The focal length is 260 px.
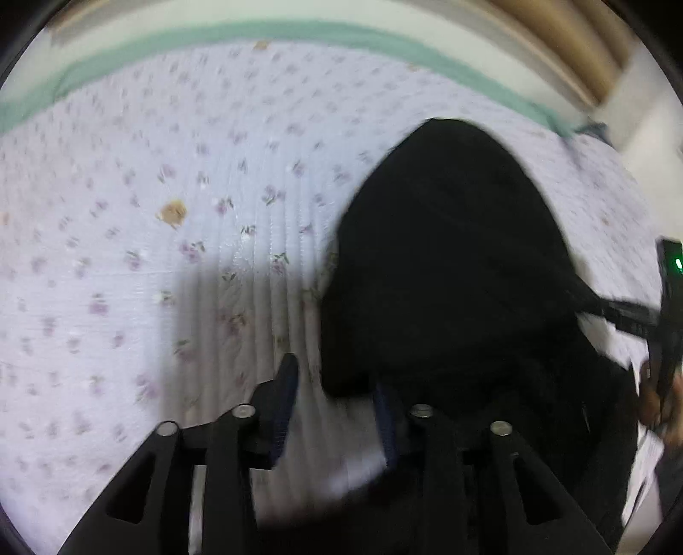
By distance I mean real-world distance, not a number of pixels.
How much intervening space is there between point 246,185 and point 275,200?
0.02m

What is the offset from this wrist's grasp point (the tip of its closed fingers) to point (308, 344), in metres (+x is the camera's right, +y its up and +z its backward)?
(-0.015, 0.006, -0.010)

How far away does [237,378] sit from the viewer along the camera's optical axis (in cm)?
12.4

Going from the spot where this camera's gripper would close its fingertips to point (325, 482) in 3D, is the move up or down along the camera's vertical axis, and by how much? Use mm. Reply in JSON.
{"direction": "down", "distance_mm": 68}

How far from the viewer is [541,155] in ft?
1.07

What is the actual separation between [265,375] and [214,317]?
41mm

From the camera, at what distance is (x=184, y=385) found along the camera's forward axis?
11.5cm

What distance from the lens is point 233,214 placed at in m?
0.15

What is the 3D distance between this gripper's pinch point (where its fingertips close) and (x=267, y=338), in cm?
3.9

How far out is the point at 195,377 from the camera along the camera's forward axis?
4.64 inches

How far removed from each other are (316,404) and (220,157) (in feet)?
0.59

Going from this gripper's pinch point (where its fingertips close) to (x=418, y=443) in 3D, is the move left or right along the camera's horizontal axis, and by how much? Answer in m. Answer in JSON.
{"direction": "right", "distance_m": 0.025}

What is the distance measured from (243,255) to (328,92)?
208 mm

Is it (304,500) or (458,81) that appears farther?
(458,81)

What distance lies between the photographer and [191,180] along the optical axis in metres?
0.15

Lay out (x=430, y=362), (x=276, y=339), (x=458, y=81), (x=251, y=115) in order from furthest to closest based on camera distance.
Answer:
(x=458, y=81), (x=251, y=115), (x=276, y=339), (x=430, y=362)

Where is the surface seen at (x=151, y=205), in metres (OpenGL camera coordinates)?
(-0.126, 0.058, -0.140)

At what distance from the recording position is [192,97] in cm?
18.0

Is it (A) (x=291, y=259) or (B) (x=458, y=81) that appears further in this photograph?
(B) (x=458, y=81)

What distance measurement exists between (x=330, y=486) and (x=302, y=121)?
27.0cm

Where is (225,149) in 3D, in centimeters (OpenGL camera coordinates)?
(-8.5, 10.8, -16.8)

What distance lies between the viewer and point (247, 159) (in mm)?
170

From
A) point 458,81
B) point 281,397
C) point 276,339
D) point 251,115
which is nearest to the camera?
point 281,397

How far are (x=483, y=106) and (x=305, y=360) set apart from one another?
480 millimetres

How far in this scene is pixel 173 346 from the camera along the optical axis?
11.9 cm

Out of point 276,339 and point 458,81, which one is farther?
point 458,81

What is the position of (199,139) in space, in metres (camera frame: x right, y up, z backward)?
(-0.110, 0.121, -0.165)
